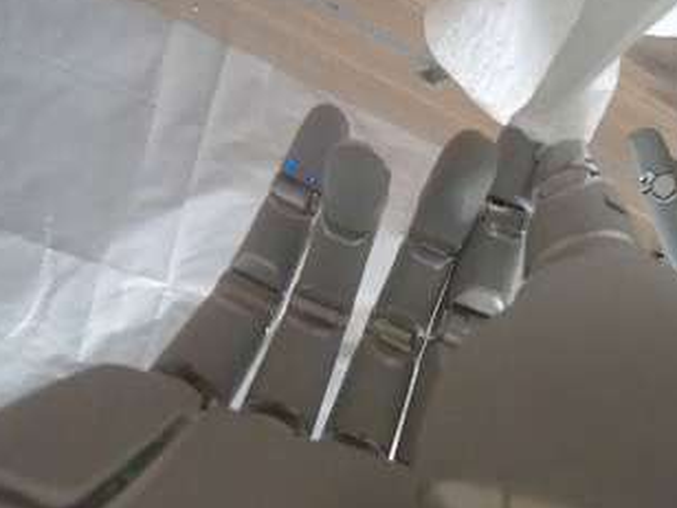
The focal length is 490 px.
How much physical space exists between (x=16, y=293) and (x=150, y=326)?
0.444 feet

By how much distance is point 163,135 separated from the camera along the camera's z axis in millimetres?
557

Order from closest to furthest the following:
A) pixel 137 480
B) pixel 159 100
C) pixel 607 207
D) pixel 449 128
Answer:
pixel 137 480 → pixel 607 207 → pixel 449 128 → pixel 159 100

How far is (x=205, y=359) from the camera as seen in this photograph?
0.100 metres

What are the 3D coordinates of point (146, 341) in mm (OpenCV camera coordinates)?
(-217, 96, 572)

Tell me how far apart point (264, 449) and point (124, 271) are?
541mm

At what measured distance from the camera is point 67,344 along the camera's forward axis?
56.6 cm

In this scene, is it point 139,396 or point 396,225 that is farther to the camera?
point 396,225

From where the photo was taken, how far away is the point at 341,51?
0.405 metres

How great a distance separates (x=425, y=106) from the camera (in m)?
0.462

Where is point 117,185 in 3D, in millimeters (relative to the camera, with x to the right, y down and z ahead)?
(-230, -62, 554)

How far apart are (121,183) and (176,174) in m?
0.056

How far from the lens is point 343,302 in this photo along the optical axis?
0.375ft

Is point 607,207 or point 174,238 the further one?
point 174,238

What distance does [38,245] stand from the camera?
0.551 m

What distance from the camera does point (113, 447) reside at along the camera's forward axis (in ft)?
0.211

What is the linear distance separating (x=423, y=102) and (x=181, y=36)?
0.271 m

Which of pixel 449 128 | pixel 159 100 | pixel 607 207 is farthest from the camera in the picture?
pixel 159 100

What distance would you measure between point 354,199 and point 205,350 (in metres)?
0.048

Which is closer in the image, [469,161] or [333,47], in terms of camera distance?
[469,161]

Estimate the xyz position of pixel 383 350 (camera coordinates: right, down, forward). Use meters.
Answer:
(0.011, 0.021, 0.113)

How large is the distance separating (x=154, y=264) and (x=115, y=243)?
0.044 meters

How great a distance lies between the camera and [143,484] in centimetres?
6.0
